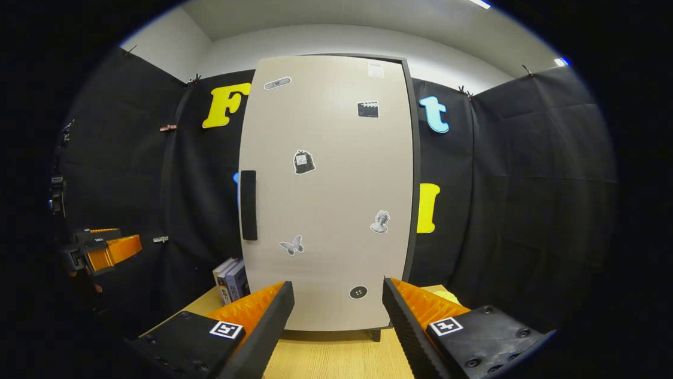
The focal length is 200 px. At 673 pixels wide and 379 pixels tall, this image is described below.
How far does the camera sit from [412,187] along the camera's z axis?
16.1cm

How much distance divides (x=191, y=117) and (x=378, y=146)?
531mm

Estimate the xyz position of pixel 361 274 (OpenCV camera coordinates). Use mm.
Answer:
(24, 89, 162)

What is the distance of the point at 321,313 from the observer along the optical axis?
0.533 feet

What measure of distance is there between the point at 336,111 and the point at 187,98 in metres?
0.542

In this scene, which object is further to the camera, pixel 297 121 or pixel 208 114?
pixel 208 114

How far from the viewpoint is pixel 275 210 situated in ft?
0.512

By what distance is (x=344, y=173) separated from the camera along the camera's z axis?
158mm

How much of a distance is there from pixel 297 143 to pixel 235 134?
358 mm

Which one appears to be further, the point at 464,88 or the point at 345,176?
the point at 464,88

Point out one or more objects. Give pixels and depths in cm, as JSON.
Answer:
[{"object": "cabinet door", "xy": [326, 191], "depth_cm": 15.8}]

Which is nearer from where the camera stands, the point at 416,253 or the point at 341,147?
the point at 341,147

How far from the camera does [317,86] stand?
0.154 meters

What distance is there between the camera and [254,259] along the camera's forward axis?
15.7 cm

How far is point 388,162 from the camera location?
159 millimetres

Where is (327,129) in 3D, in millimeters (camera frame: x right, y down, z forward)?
(-8, -58, 156)

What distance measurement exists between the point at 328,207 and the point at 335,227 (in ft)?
0.067

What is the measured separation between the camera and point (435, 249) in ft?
1.386
